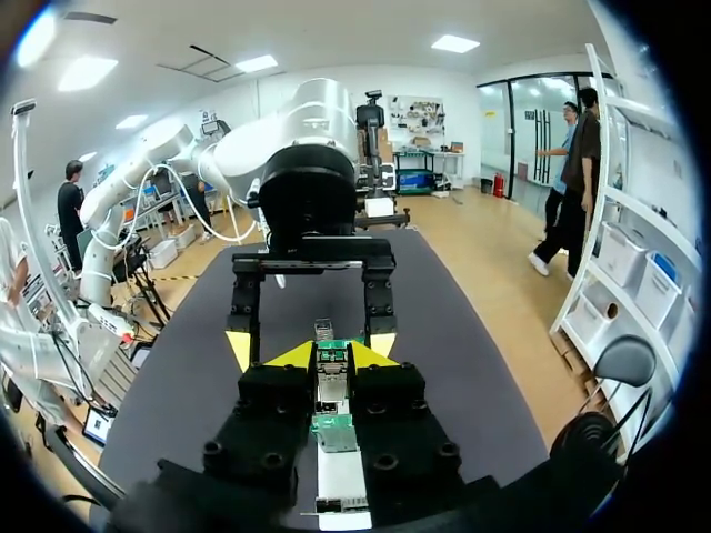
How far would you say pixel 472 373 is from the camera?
0.284 m

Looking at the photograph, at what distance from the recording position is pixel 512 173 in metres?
3.115

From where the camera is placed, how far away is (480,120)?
10.956 feet

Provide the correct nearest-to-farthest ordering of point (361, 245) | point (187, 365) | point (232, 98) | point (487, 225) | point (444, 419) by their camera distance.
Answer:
point (361, 245), point (444, 419), point (187, 365), point (487, 225), point (232, 98)

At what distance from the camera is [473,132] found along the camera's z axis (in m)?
3.478

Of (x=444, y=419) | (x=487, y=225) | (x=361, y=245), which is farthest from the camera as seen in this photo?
(x=487, y=225)

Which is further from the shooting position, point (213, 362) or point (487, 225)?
point (487, 225)

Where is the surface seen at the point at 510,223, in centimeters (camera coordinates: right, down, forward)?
(217.3, -45.6, 241.7)

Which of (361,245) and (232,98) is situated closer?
(361,245)

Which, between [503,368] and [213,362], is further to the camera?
[213,362]

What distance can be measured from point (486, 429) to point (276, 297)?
47.4 centimetres

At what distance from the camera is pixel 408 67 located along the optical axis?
2890 mm

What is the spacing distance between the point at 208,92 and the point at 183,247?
2859 millimetres

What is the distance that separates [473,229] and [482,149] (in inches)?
101.26

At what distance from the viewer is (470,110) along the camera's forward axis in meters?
3.254

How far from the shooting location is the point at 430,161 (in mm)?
3674

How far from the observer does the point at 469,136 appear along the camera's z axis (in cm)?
351.4

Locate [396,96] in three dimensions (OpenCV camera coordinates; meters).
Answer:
(0.925, -2.753, 3.177)

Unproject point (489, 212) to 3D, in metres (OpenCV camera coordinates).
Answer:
(2.077, -0.654, 2.773)

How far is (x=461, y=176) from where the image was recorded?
386.3 centimetres

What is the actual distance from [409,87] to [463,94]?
43.87 inches

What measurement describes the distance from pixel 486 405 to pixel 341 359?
27.0 centimetres

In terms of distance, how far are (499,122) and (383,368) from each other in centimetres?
475.9
